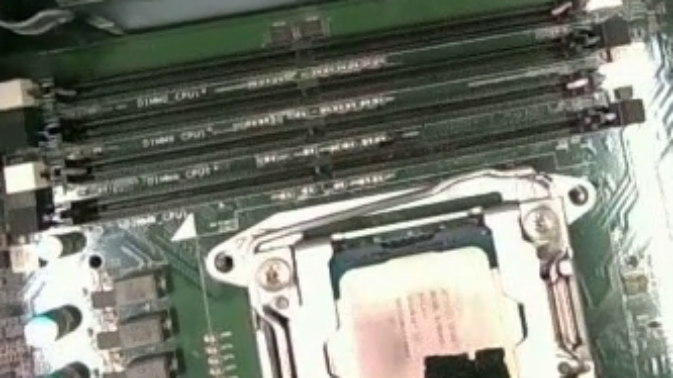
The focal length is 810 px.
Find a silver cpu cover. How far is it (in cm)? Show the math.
Position in the image: (366, 288)
Opposite edges: (261, 359), (579, 296)
Span in the image = sqrt((579 - 261)^2 + (359 - 296)^2) = 324 px
Actual span: about 8.2 cm
Depth = focal length * actual span / span in the image = 810 * 8.2 / 324 = 20.5 cm
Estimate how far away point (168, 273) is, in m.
0.204
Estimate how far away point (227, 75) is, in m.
0.210
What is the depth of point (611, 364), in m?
0.211
